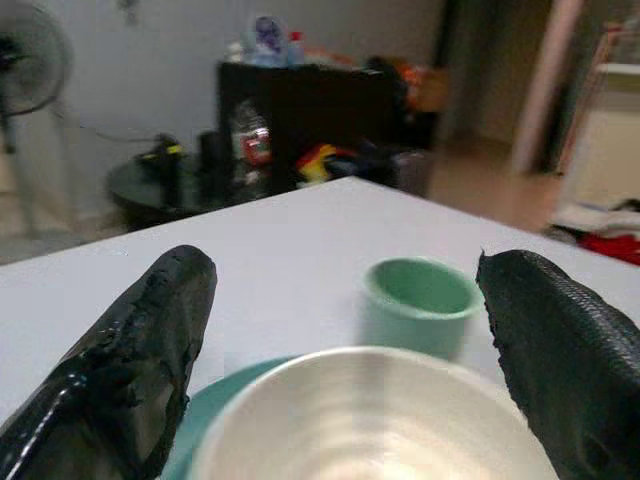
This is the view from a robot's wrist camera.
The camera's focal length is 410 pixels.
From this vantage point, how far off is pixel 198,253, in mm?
Roughly 91mm from the viewpoint.

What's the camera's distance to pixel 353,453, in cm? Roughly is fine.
About 22cm from the camera.

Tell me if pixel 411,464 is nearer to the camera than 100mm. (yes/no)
No.

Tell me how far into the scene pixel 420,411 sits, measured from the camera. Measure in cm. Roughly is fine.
Looks like 22cm.

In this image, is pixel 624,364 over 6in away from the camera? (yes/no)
No.

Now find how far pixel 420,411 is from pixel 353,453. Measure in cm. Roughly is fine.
roughly 4cm

